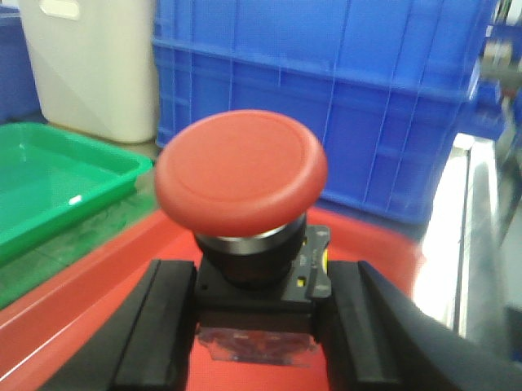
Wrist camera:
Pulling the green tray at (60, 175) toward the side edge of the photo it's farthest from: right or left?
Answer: right
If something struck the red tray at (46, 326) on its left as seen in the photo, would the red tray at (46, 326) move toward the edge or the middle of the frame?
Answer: the middle
